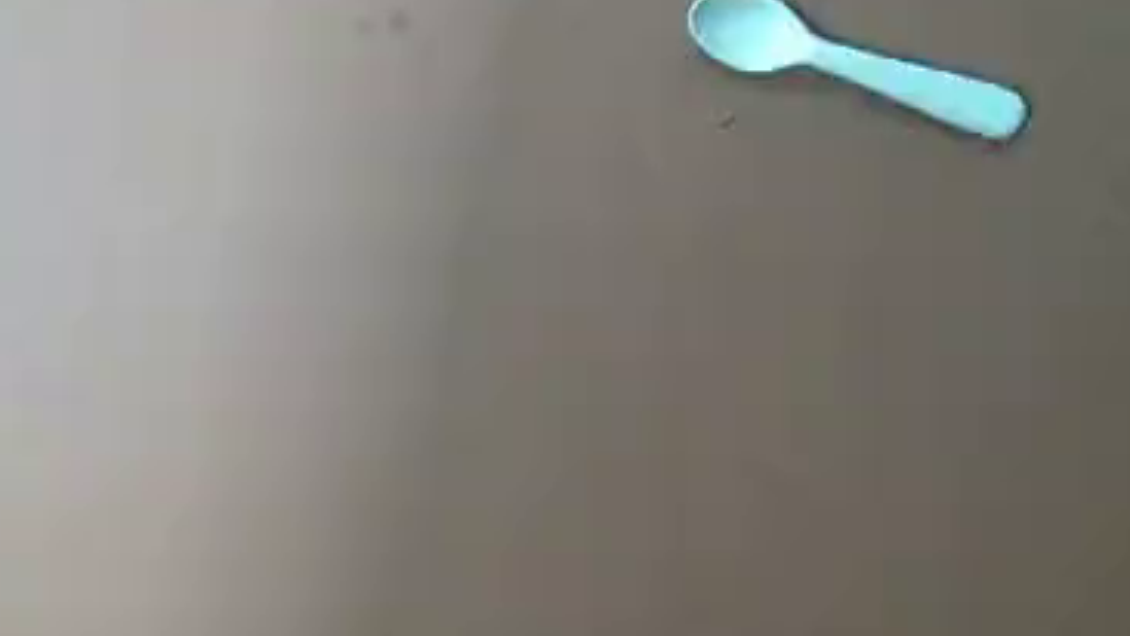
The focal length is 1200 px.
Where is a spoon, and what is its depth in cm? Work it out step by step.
Location: (856, 69)
Endpoints: (686, 15), (1027, 104)
Span in the image = √((1027 - 686)² + (104 - 15)²) = 352 px
Physical span ≈ 15.7 cm
Distance = focal length · physical span / span in the image = 1200 · 15.7 / 352 = 53.5 cm
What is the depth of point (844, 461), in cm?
56.8
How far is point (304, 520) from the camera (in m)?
0.58
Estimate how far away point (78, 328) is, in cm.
56.5
